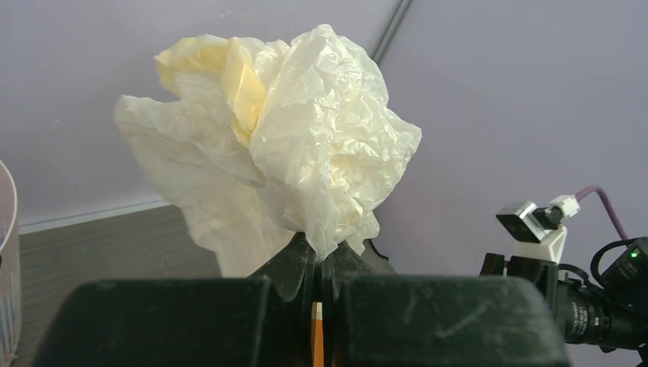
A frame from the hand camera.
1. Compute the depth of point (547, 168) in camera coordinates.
675 mm.
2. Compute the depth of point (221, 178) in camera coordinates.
145 mm.
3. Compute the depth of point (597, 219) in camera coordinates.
628 mm.
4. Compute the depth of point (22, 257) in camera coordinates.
599 mm.
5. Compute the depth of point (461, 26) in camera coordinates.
750 mm.
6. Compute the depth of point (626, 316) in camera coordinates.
323 mm.
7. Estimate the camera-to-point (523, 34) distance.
664 mm.
